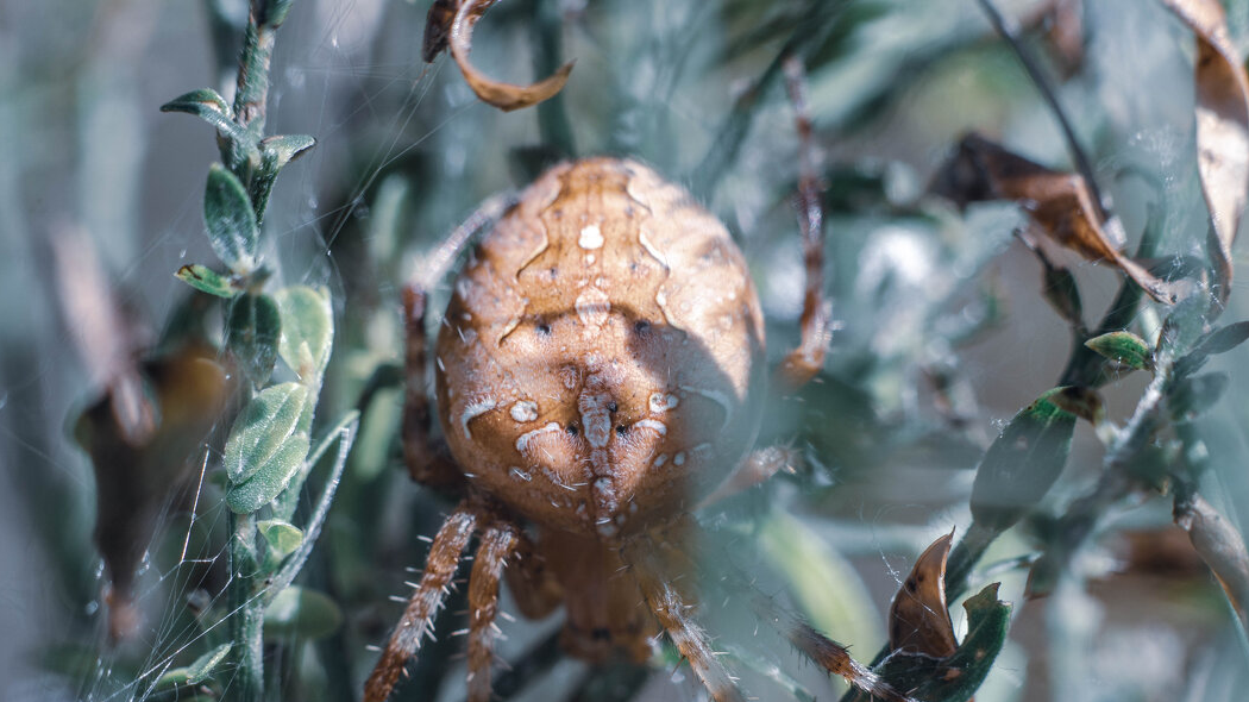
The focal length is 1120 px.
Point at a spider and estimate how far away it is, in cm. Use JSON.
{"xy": [602, 434], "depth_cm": 4.7}
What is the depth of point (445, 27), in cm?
3.7
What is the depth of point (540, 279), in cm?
4.7
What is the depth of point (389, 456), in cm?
5.0
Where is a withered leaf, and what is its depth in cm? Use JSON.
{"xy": [148, 463], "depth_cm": 4.8}
